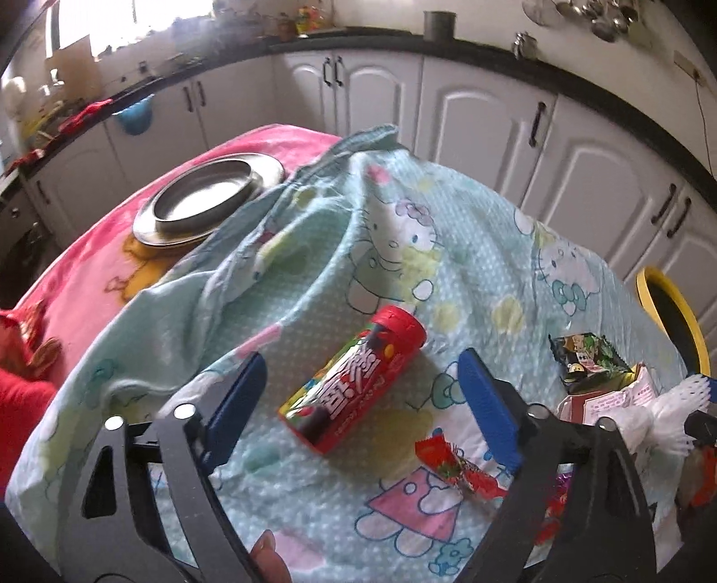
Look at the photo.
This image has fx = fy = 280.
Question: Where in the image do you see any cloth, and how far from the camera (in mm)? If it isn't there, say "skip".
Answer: 314,251, 221 millimeters

